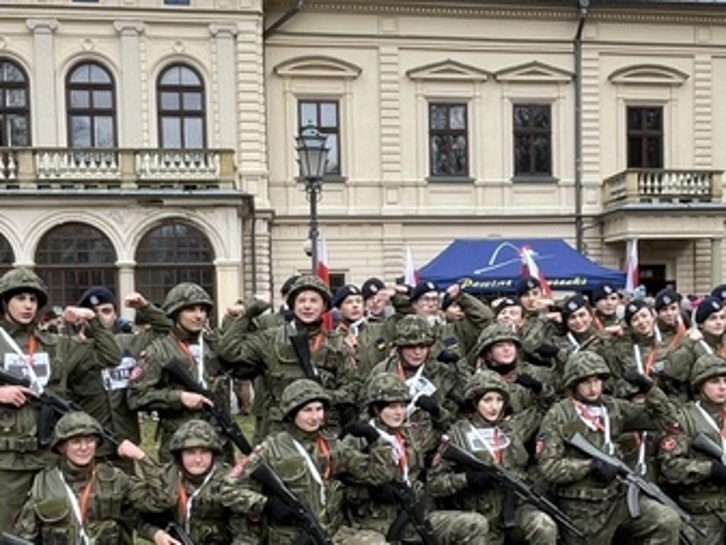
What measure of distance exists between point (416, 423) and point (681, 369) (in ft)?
7.18

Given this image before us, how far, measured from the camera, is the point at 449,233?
26180 millimetres

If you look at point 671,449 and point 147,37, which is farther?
point 147,37

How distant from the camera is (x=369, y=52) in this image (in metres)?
26.1

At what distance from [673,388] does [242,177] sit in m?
19.0

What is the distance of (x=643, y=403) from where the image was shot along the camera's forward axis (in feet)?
21.1

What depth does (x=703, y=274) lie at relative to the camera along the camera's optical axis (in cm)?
2550

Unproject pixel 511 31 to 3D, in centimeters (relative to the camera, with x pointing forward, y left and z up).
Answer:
(2648, -437, 694)

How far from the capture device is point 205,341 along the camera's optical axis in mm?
7628

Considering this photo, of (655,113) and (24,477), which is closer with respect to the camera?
(24,477)

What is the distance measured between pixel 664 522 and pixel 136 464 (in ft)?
11.3

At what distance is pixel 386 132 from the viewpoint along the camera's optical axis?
85.5 feet

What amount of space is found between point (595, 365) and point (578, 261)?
46.9ft

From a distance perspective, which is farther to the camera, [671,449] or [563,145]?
[563,145]

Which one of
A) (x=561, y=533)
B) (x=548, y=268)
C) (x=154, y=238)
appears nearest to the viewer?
(x=561, y=533)

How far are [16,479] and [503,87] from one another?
22.6m

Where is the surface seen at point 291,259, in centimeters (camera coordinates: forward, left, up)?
(2574, 195, 32)

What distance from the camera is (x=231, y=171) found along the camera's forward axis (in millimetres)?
23771

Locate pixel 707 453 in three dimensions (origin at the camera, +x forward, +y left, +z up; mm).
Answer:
(5857, -2373, -1238)

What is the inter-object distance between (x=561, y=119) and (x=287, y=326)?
2116cm

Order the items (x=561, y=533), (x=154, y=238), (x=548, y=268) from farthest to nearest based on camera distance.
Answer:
(x=154, y=238)
(x=548, y=268)
(x=561, y=533)

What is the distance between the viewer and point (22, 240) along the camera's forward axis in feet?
75.7

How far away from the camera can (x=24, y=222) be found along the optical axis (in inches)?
910
